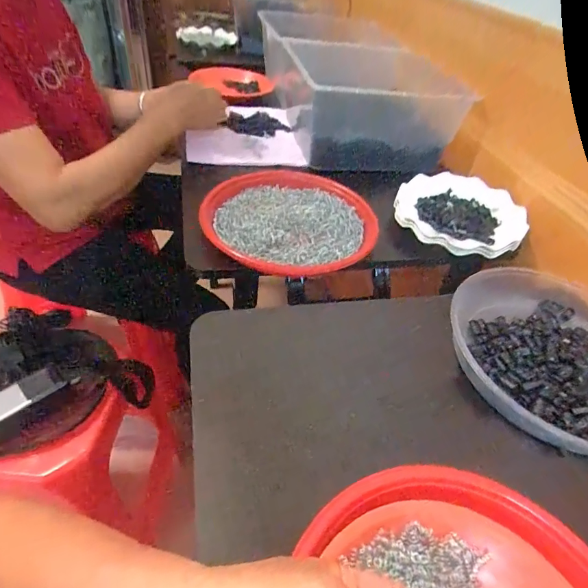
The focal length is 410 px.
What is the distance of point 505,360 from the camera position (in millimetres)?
422

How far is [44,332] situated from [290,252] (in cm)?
45.1

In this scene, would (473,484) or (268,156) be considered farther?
(268,156)

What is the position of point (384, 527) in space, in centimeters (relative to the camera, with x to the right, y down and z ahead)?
(6.3, 16.2, 28.3)

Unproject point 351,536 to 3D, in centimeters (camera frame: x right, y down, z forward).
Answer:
(3.8, 16.3, 27.3)

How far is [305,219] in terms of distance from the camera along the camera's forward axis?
1.926 feet

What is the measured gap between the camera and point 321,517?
0.937 ft

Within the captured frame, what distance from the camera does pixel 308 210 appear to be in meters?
0.604

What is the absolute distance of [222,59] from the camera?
1.289 m

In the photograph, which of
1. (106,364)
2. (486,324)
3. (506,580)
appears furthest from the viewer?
(106,364)

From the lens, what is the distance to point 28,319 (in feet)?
2.213

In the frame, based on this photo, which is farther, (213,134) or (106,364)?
(213,134)

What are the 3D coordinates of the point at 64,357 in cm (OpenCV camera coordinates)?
(-38.6, 10.6, 68.4)

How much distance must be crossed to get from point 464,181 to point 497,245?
154mm

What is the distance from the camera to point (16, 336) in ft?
2.178

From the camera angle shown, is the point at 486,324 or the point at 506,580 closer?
the point at 506,580

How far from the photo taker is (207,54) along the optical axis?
133.9cm

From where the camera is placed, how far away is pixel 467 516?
295mm

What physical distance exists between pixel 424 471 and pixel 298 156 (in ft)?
2.137

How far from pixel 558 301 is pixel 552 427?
216 mm

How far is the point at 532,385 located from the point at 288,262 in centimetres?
29.8

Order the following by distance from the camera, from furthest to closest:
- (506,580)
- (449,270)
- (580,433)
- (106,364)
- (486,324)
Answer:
(106,364)
(449,270)
(486,324)
(580,433)
(506,580)

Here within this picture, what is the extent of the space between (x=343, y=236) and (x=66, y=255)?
0.495 meters
